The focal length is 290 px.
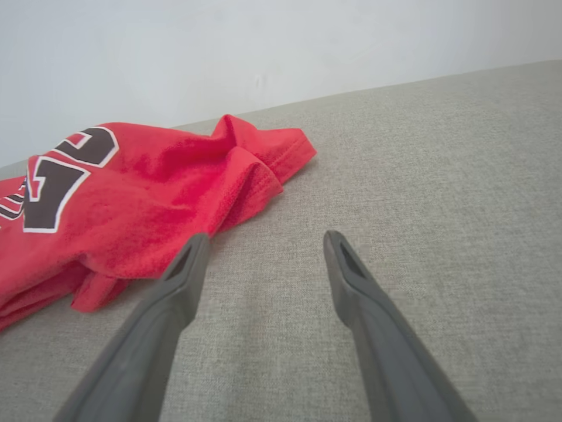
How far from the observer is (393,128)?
0.854ft

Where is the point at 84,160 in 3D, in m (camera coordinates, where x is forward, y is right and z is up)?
(0.174, -0.121, 0.031)

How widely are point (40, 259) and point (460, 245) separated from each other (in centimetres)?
22.7

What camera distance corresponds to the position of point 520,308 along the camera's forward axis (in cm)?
12.2

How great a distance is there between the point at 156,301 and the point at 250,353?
0.076 metres

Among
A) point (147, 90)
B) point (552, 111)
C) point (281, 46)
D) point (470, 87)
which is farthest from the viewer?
point (147, 90)

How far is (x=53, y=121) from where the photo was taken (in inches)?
24.63

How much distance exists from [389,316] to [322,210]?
0.409ft

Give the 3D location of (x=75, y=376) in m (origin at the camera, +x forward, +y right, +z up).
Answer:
(0.145, -0.113, -0.091)

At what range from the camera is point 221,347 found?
0.455ft

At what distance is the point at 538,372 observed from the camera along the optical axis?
104 millimetres

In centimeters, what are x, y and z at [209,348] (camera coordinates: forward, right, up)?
(14.0, -3.6, -7.0)

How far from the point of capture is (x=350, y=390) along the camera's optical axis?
11.4 centimetres

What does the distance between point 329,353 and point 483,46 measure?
565mm

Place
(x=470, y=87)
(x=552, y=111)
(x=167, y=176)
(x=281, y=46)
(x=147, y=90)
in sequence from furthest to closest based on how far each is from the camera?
1. (x=147, y=90)
2. (x=281, y=46)
3. (x=470, y=87)
4. (x=552, y=111)
5. (x=167, y=176)

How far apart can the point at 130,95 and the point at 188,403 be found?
2.011 feet

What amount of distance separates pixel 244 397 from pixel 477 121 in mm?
269

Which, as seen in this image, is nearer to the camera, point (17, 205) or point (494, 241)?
point (494, 241)

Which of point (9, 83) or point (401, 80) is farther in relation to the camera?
point (9, 83)

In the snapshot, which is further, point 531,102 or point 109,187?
point 531,102

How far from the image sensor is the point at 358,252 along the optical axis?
0.162 metres

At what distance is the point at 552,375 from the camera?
102 mm

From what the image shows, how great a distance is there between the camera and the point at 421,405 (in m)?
0.052
